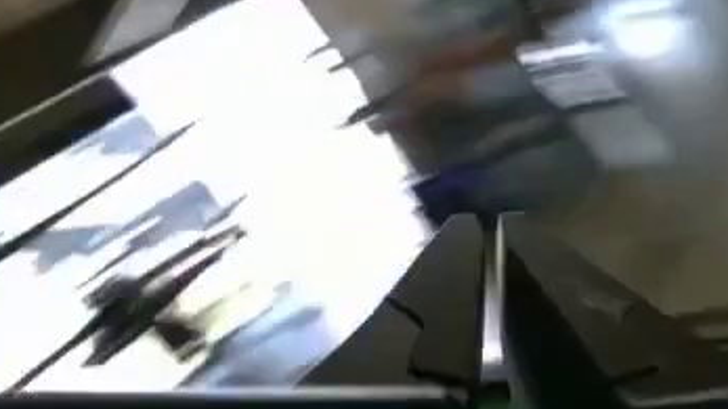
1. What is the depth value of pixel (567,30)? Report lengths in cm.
310 centimeters.
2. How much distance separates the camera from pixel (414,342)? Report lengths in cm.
7 centimeters.
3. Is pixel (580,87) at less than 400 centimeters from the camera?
Yes.
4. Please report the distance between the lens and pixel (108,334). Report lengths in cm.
390 centimeters.
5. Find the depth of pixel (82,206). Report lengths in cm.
392 centimeters.
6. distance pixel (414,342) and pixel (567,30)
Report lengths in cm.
329 centimeters.
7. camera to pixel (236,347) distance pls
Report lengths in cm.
390 centimeters.
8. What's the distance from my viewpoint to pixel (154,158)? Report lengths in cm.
394 centimeters.
